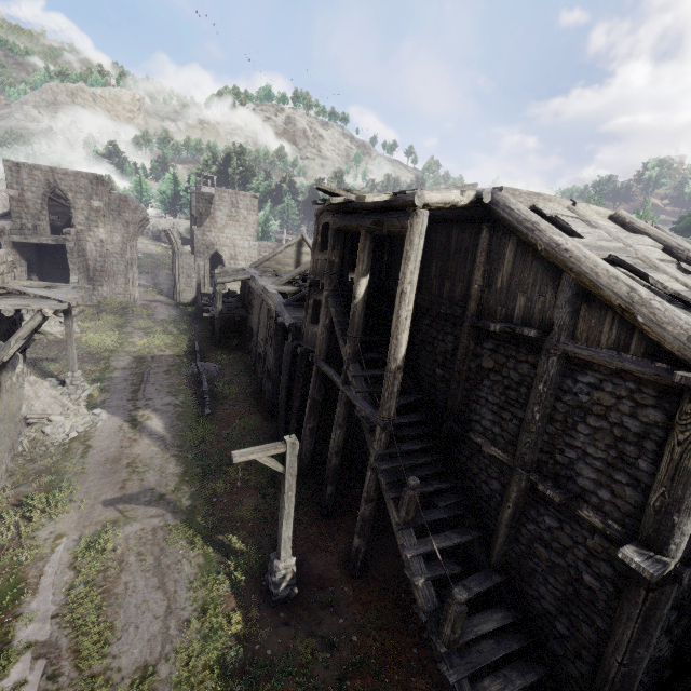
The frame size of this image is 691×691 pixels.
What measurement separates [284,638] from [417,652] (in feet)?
10.8

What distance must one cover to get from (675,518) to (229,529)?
11.2m

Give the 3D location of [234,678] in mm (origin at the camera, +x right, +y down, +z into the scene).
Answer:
(-2439, 7340, 7613)

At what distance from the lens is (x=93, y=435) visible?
14648 millimetres

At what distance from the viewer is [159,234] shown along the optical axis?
70.8 m

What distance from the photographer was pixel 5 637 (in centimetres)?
785

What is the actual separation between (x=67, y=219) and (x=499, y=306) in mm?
40083

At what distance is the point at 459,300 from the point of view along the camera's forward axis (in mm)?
9547

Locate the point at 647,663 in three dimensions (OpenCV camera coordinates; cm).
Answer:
(555, 585, 636)

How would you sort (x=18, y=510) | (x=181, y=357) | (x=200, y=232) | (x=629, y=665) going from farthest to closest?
(x=200, y=232) → (x=181, y=357) → (x=18, y=510) → (x=629, y=665)

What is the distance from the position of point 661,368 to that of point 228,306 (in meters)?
27.0

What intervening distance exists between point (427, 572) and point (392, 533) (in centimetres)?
410

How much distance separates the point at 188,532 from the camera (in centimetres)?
1079

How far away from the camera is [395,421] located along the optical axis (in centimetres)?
976

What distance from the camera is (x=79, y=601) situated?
8.63 meters

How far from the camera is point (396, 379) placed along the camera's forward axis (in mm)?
8633

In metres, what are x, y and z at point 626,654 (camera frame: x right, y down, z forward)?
(4.80, 5.28, 5.90)

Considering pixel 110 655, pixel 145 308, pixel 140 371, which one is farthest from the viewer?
pixel 145 308

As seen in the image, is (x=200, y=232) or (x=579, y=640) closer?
(x=579, y=640)

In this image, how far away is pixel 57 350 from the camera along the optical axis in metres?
21.6

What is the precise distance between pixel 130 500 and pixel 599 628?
13.3 m

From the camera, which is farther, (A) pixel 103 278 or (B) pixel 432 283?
(A) pixel 103 278

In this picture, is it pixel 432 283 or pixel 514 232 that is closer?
pixel 514 232
